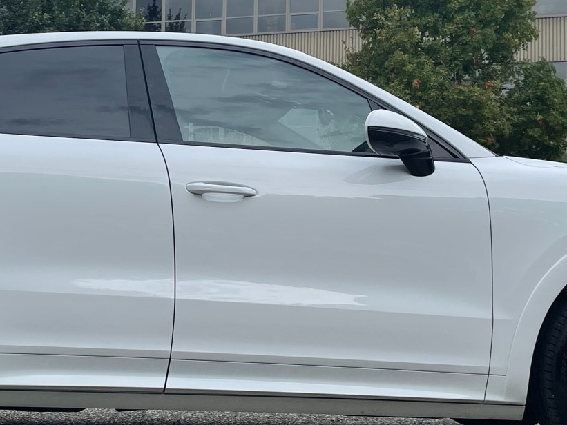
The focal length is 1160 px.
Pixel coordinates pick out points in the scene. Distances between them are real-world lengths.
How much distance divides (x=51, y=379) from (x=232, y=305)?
696 millimetres

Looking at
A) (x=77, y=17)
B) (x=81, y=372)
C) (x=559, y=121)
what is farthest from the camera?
(x=77, y=17)

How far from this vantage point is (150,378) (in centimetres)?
413

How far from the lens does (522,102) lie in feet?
82.5

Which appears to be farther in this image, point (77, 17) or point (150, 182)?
point (77, 17)

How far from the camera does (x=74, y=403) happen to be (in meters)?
4.20

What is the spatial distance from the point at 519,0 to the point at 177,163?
23.1m

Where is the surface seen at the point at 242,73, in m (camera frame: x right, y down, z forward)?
(-0.16, -0.55, 4.52)

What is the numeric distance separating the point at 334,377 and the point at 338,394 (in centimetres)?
6

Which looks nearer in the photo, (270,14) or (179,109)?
(179,109)

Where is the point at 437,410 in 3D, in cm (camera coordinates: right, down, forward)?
(55, 71, 426)

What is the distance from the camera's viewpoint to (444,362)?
4.24 meters

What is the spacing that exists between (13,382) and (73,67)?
1.24m

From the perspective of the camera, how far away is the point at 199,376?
4.14 metres

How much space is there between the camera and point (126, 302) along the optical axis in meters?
4.11

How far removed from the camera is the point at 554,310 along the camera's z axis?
4387mm

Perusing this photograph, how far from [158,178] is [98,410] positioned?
8.08 ft

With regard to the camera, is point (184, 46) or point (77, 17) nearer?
point (184, 46)

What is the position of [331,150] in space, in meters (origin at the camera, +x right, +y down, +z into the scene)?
(0.18, -0.24, 4.36)

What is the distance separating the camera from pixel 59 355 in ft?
13.5

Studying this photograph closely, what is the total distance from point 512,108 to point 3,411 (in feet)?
66.3

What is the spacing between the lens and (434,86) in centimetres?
2381

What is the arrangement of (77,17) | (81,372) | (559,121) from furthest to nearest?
(77,17), (559,121), (81,372)
